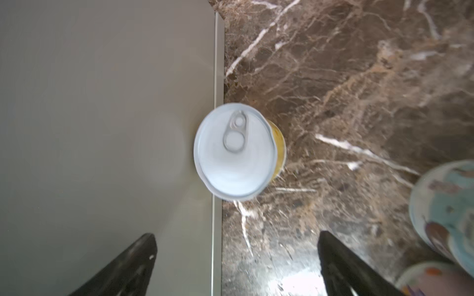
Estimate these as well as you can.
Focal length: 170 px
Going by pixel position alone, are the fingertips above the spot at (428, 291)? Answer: yes
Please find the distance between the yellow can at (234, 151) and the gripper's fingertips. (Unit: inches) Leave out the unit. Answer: 2.7
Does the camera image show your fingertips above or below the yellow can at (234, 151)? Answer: below
